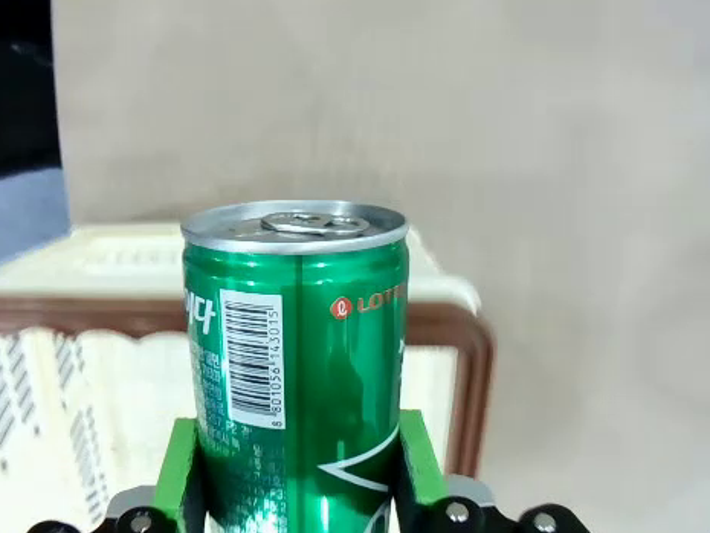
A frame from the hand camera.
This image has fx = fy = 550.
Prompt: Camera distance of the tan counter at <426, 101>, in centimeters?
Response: 36.2 centimeters

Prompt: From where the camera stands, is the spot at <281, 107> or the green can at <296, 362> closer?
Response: the green can at <296, 362>

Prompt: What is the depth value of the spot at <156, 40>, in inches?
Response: 13.7 inches

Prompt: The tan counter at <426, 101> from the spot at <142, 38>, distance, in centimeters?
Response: 20.2 centimeters

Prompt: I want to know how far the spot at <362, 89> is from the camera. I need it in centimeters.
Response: 36.0 centimeters

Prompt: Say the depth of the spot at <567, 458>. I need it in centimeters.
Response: 43.0 centimeters

